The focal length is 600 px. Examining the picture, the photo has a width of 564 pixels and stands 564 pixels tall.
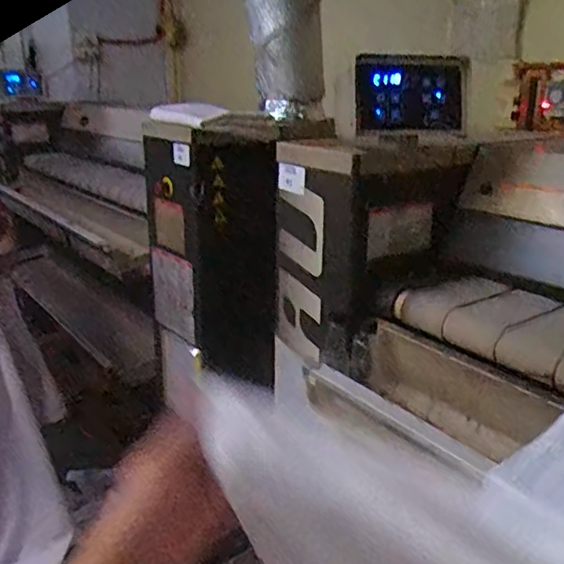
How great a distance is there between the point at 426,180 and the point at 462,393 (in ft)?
1.350

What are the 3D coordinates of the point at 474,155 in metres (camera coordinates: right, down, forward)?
(0.396, -0.261, 1.237)

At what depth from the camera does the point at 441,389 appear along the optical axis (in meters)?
1.083

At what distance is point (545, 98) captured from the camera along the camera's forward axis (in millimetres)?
2030

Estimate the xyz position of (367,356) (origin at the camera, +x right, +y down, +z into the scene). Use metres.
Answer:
(0.167, 0.146, 1.178)

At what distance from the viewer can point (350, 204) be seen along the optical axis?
1161mm

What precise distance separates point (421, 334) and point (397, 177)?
0.985 feet

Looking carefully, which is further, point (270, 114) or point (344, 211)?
point (270, 114)

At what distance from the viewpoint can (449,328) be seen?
1.049 m

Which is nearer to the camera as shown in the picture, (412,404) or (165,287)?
(412,404)

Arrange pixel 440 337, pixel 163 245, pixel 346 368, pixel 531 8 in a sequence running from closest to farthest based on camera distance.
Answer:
1. pixel 440 337
2. pixel 346 368
3. pixel 163 245
4. pixel 531 8

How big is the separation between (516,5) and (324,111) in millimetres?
806

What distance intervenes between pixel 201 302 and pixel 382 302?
0.939m

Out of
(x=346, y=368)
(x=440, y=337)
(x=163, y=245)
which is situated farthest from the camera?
(x=163, y=245)

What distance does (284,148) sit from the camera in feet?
4.211

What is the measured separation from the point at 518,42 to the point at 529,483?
185.8 centimetres

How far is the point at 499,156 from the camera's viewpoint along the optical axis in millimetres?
1277

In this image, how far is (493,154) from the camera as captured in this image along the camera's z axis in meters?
1.266

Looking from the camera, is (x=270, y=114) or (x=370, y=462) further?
(x=270, y=114)

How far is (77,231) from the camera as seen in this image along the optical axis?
214.6 cm

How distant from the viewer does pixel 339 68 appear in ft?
6.628

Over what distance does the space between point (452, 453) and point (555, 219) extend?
462 mm

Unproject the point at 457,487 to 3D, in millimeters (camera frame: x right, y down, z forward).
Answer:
(319, 374, 1092)
